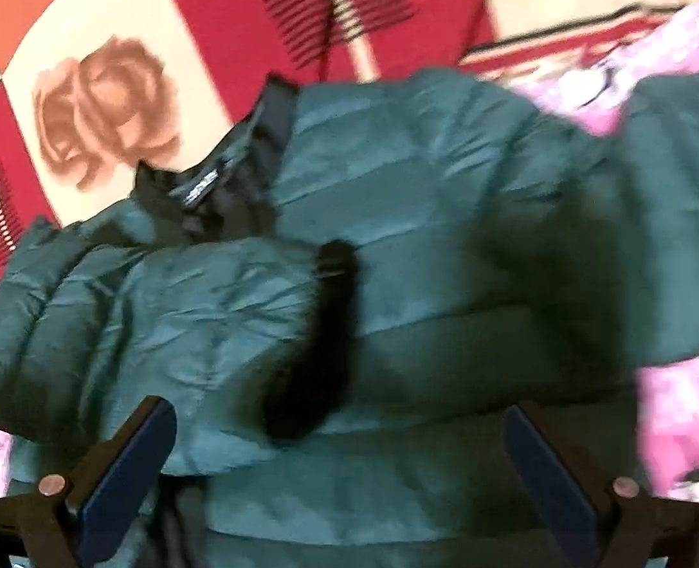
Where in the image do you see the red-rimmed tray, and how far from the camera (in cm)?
not in this picture
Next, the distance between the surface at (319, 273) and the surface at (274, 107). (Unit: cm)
roughly 14.6 cm
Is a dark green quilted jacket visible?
yes
